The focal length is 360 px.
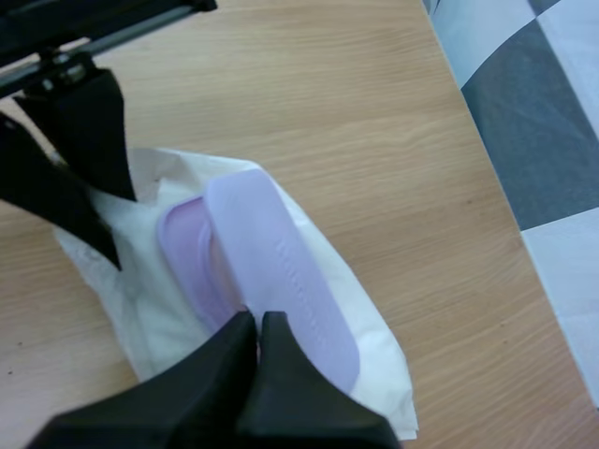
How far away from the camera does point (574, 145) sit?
281 millimetres

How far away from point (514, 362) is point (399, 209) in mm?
151

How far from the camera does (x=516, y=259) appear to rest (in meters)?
0.311

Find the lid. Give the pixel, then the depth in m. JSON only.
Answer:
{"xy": [282, 263], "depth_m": 0.145}

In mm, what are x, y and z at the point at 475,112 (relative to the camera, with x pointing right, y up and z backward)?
(163, 108, -337)

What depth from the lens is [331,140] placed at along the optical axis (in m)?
0.281

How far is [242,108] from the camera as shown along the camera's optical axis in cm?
26.4

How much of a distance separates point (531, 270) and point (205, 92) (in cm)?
30.5

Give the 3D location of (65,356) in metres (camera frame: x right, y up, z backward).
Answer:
(-0.124, -0.068, -0.189)

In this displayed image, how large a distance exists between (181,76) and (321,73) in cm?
11.1

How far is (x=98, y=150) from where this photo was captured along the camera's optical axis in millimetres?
124

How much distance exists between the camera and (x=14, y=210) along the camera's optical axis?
0.200 meters

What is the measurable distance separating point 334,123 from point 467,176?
0.130 meters

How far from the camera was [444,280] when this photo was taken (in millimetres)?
281

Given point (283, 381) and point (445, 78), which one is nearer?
point (283, 381)

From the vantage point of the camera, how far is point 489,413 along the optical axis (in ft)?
0.862

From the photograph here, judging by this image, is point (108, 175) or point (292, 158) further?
point (292, 158)

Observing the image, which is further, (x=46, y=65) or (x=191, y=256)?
(x=191, y=256)
